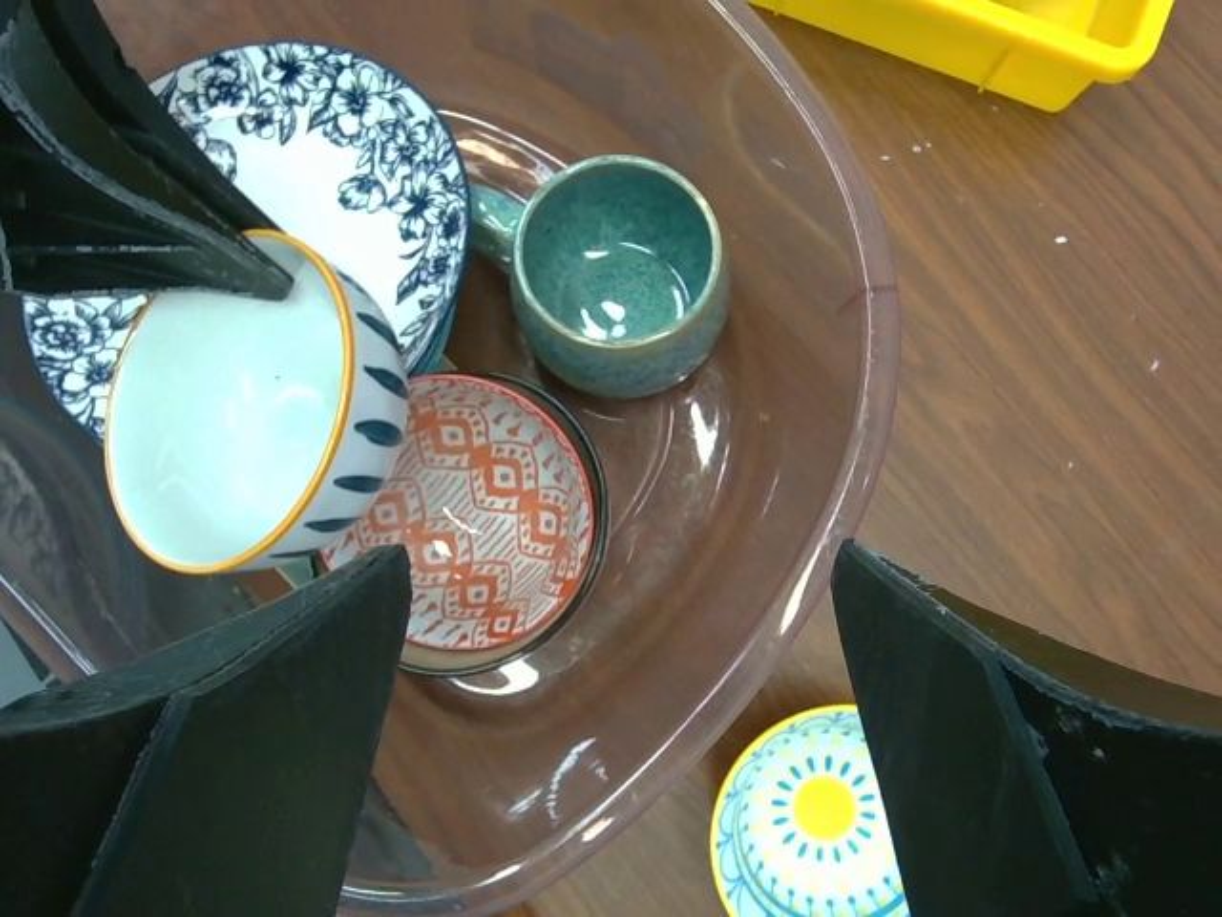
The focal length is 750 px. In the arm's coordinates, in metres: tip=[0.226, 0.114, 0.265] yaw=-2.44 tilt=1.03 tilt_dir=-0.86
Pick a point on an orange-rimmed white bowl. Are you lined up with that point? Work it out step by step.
Orange-rimmed white bowl: at (256, 415)
Where the gripper would land if lowered straight down: (633, 577)
Offset right in the picture ≈ -0.143 m
Offset up in the picture ≈ 0.060 m
Picture right, in the arm's axes = (cos(yaw), sin(yaw)) = (cos(-2.44), sin(-2.44)) = (-0.764, -0.645)
Picture up, in the arm's axes = (-sin(yaw), cos(yaw)) = (0.645, -0.764)
Move = offset right × picture right + offset up × picture up = -0.143 × (-0.764, -0.645) + 0.060 × (0.645, -0.764) = (0.148, 0.046) m
Target = tip + move = (0.226, 0.114) + (0.148, 0.046) = (0.374, 0.160) m
Distance to move = √(0.148² + 0.046²) = 0.155 m
Lined up (within 0.02 m)? 0.155 ≥ 0.02, so no
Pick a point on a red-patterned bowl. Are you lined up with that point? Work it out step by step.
Red-patterned bowl: at (485, 497)
Where the gripper would land if lowered straight down: (633, 577)
Offset right in the picture ≈ -0.069 m
Offset up in the picture ≈ 0.036 m
Picture right, in the arm's axes = (cos(yaw), sin(yaw)) = (cos(-2.44), sin(-2.44)) = (-0.764, -0.645)
Picture up, in the arm's axes = (-sin(yaw), cos(yaw)) = (0.645, -0.764)
Move = offset right × picture right + offset up × picture up = -0.069 × (-0.764, -0.645) + 0.036 × (0.645, -0.764) = (0.076, 0.017) m
Target = tip + move = (0.226, 0.114) + (0.076, 0.017) = (0.302, 0.131) m
Distance to move = √(0.076² + 0.017²) = 0.078 m
Lined up (within 0.02 m)? 0.078 ≥ 0.02, so no
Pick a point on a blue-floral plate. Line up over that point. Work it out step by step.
Blue-floral plate: at (329, 142)
Where the gripper would land if lowered straight down: (633, 577)
Offset right in the picture ≈ -0.150 m
Offset up in the picture ≈ 0.210 m
Picture right, in the arm's axes = (cos(yaw), sin(yaw)) = (cos(-2.44), sin(-2.44)) = (-0.764, -0.645)
Picture up, in the arm's axes = (-sin(yaw), cos(yaw)) = (0.645, -0.764)
Move = offset right × picture right + offset up × picture up = -0.150 × (-0.764, -0.645) + 0.210 × (0.645, -0.764) = (0.250, -0.064) m
Target = tip + move = (0.226, 0.114) + (0.250, -0.064) = (0.476, 0.050) m
Distance to move = √(0.250² + (-0.064)²) = 0.258 m
Lined up already (within 0.02 m)? 0.258 ≥ 0.02, so no
